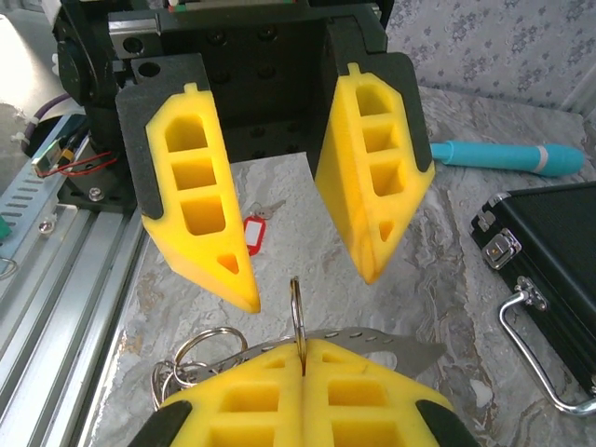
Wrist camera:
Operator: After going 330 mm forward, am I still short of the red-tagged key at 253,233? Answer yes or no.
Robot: No.
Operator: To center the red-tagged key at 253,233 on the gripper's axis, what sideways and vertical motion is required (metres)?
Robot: 0.045 m to the left, 0.090 m down.
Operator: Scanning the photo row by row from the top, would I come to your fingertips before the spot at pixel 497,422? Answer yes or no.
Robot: Yes.
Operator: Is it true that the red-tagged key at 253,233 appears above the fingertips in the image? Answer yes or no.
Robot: Yes.
